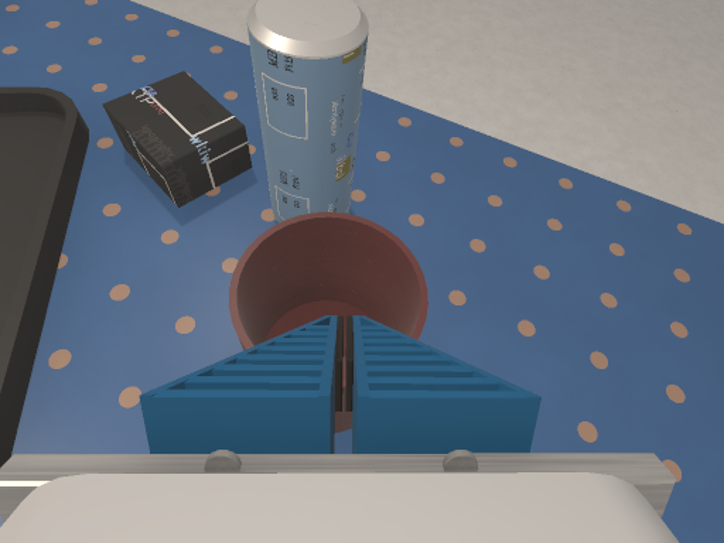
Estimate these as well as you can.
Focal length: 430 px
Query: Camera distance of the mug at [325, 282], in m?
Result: approximately 0.238 m
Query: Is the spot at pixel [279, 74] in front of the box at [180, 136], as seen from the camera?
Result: yep
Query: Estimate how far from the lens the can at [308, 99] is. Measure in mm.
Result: approximately 190 mm
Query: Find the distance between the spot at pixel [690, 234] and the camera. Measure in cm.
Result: approximately 31.9 cm
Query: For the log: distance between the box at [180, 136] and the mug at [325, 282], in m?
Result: approximately 0.134 m
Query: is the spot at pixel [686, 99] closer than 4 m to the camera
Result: yep
